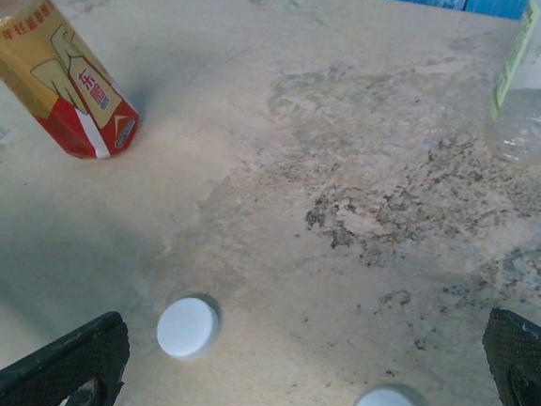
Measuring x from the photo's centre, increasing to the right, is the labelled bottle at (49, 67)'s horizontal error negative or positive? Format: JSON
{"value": "negative"}
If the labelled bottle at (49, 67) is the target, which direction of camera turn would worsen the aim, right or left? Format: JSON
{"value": "right"}
